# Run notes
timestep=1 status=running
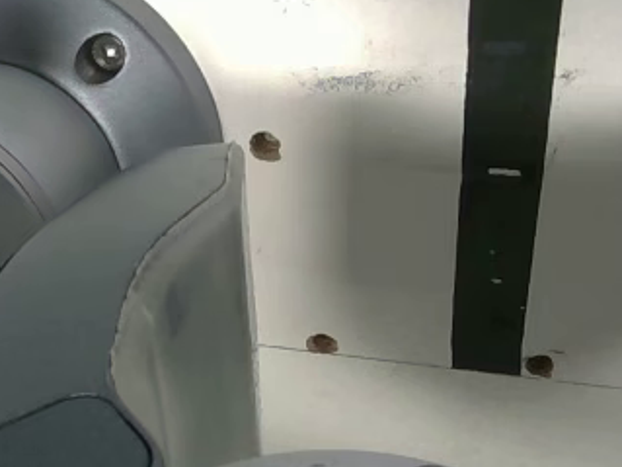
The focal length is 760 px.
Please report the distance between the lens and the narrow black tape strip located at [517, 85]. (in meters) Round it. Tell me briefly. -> Depth: 0.19 metres.
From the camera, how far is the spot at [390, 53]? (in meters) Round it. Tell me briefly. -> 0.19 metres from the camera.
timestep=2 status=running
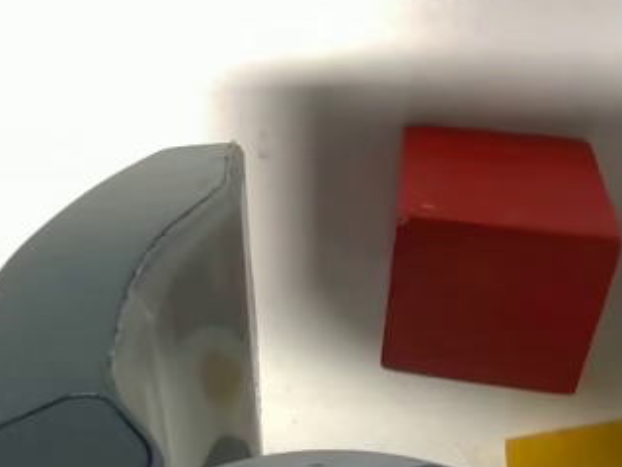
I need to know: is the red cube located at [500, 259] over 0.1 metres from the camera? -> yes
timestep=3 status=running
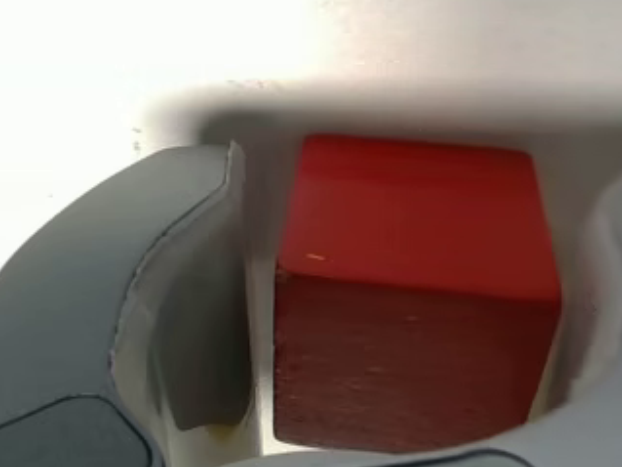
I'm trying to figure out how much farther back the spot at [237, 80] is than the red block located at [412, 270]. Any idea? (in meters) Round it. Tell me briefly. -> About 0.02 metres further away.
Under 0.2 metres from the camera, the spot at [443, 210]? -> yes
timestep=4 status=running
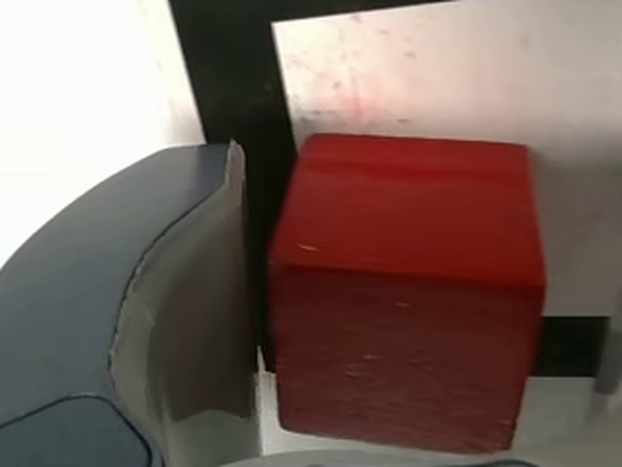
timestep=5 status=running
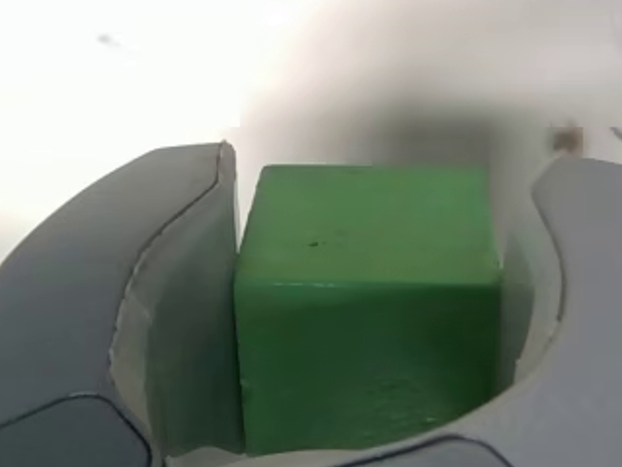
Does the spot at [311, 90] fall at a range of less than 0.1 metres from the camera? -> no
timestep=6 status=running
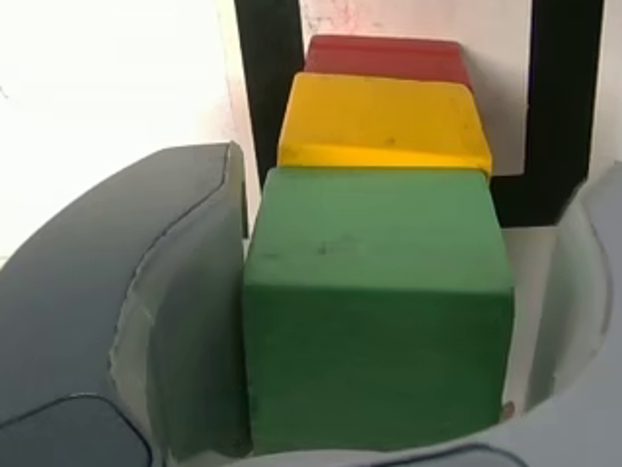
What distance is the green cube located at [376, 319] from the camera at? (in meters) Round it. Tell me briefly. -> Roughly 0.11 metres.
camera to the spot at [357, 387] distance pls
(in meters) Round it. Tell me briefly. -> About 0.12 metres from the camera.
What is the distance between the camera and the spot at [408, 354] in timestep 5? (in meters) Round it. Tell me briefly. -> 0.12 metres.
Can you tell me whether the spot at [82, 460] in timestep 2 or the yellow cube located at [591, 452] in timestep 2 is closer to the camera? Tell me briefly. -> The spot at [82, 460] in timestep 2 is nearer the lens.
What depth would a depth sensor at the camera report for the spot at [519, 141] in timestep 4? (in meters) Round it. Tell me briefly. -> About 0.14 metres.
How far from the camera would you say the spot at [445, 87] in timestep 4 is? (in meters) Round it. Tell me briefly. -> 0.14 metres.
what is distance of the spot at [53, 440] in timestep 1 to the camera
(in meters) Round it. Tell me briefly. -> I'd say 0.07 metres.
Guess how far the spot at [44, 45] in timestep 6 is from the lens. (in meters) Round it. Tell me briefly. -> The depth is 0.22 metres.
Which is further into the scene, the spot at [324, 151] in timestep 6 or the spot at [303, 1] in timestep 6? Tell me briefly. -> The farther one is the spot at [303, 1] in timestep 6.
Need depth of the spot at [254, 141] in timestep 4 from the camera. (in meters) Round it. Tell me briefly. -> Approximately 0.15 metres.
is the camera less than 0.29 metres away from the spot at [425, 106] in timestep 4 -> yes
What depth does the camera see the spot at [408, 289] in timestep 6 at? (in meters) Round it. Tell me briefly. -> It's 0.11 metres away.
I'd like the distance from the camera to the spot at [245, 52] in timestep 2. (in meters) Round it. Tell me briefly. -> I'd say 0.17 metres.
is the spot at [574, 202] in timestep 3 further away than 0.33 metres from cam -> no
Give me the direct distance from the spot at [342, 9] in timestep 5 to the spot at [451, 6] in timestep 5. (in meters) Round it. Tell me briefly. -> The distance is about 0.03 metres.
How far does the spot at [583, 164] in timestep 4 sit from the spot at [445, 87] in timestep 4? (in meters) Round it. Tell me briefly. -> About 0.03 metres apart.
